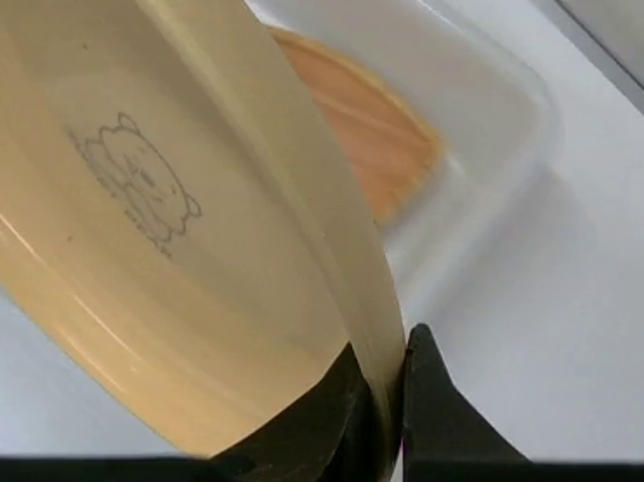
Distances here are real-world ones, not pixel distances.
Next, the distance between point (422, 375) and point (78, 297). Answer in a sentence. distance from point (422, 375) to point (78, 297) is roughly 148 millimetres
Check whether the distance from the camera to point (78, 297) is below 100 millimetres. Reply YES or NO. NO
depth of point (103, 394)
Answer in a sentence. The distance from the camera to point (103, 394) comes out to 523 millimetres.
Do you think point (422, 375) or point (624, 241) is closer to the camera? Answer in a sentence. Between point (422, 375) and point (624, 241), the lens is nearest to point (422, 375).
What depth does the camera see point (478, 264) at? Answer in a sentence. In camera coordinates, point (478, 264) has a depth of 517 millimetres.
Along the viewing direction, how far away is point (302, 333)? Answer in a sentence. Point (302, 333) sits 179 millimetres from the camera.
